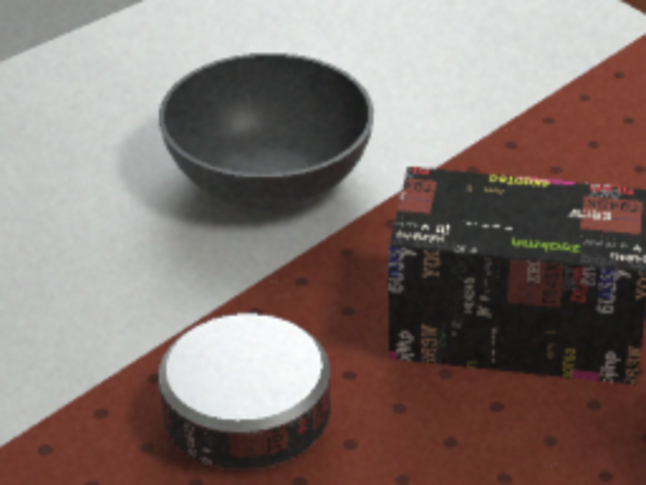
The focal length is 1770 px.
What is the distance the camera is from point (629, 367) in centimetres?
91.3

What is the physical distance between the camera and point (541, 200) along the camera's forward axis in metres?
0.916

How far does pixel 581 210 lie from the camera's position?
2.982 ft

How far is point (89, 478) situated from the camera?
2.878 ft

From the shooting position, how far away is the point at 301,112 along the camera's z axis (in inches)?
42.80
